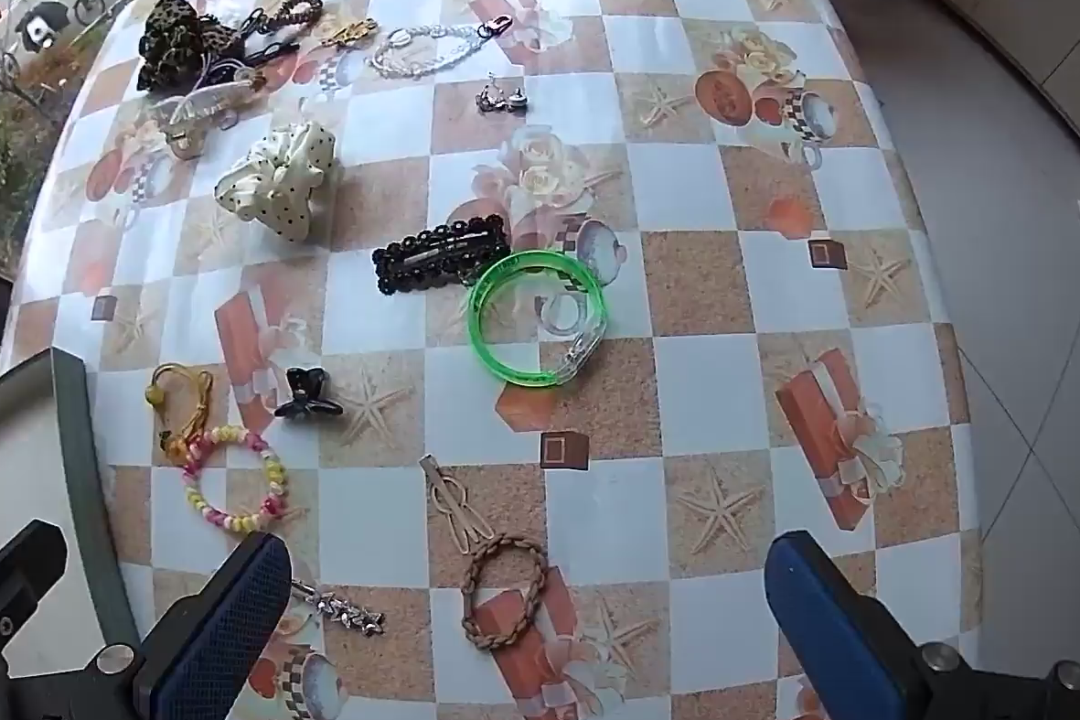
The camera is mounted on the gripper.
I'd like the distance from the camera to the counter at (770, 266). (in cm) about 31.7 cm
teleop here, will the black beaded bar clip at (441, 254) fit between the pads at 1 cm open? no
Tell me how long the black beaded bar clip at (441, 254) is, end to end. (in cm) about 8.2 cm
